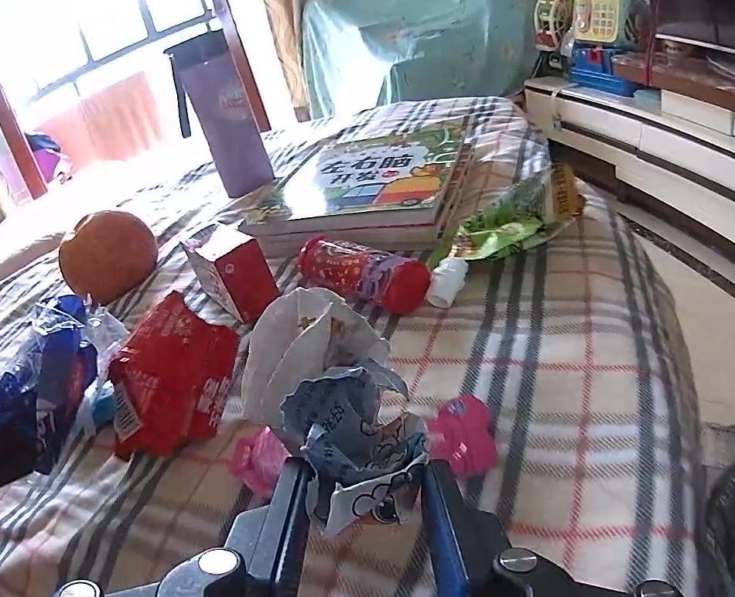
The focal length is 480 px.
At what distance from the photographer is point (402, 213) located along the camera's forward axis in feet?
1.059

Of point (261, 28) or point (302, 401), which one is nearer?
point (302, 401)

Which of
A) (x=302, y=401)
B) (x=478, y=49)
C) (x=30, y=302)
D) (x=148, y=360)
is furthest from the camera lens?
(x=478, y=49)

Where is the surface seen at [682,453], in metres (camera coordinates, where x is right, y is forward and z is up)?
(0.122, 0.147, -0.056)

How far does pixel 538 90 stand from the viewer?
1471 mm

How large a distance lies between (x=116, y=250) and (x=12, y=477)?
0.914ft

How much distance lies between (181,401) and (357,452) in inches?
5.13

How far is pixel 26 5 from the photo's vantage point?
2.475 meters

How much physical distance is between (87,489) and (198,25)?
404.5 cm

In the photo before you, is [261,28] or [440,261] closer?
[440,261]

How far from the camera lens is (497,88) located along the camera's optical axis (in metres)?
1.573

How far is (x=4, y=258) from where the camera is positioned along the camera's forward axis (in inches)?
50.46

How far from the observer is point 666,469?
14.1 centimetres

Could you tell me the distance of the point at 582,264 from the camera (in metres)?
0.260

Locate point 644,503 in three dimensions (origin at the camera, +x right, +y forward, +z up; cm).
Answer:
(9.7, 13.4, -6.8)

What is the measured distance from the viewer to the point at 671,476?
13.8 cm

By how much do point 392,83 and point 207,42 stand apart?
1.190m
